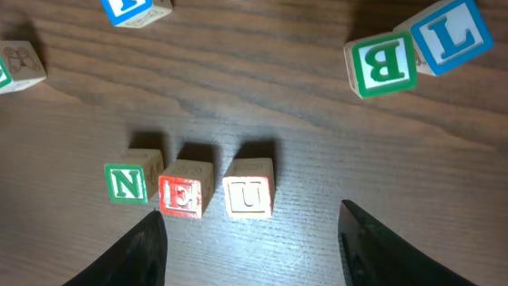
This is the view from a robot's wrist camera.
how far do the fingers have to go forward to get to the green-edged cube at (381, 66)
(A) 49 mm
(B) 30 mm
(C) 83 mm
(C)
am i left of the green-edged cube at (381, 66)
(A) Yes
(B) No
(A)
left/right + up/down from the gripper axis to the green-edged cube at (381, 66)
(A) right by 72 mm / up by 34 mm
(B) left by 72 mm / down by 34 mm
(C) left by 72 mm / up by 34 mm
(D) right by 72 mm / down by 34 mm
(A)
